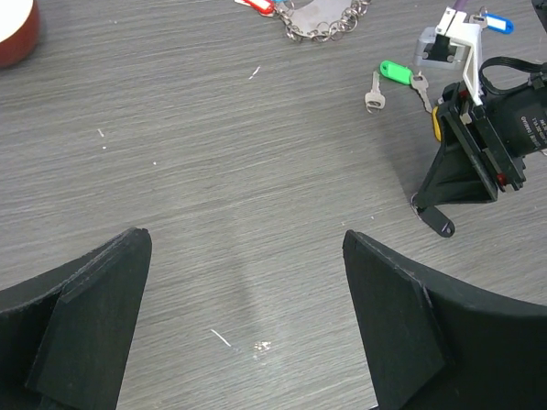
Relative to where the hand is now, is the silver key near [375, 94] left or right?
Right.

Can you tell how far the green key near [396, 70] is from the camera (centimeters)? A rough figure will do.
44 centimeters.

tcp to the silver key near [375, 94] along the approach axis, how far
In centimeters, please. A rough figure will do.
28 centimeters.

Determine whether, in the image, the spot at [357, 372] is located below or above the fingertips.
Below.

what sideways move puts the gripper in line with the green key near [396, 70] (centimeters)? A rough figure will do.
Right by 18 centimeters.

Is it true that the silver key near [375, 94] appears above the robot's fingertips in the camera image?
Yes.

